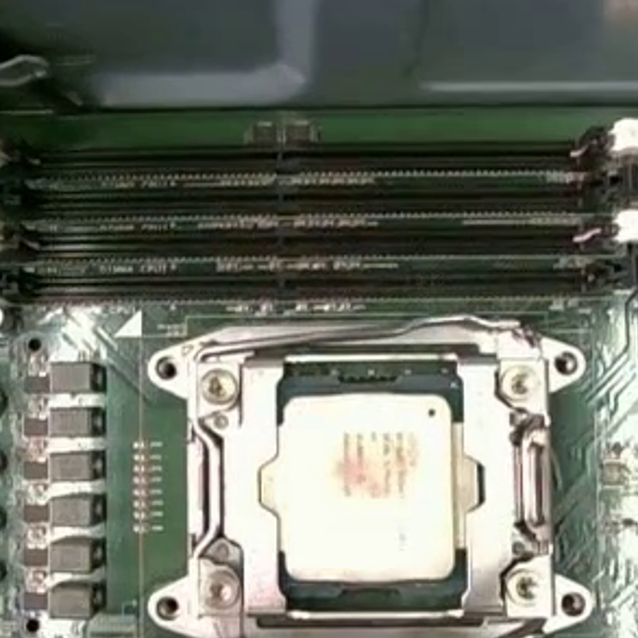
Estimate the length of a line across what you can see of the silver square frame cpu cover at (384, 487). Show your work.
Real size ≈ 8.4 cm
Edges: (186, 495), (552, 482)
Apparent size = √((552 - 186)² + (495 - 482)²) = 366 px
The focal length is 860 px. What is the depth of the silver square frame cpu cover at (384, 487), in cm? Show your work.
Distance from the camera = focal length · real size / apparent size = 860 · 8.4 / 366 = 19.7 cm
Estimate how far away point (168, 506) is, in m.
0.202
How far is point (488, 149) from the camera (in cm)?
20.4
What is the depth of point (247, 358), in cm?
20.1
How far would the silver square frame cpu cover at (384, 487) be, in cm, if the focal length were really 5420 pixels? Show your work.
Distance from the camera = focal length · real size / apparent size = 5420 · 8.4 / 366 = 124.4 cm
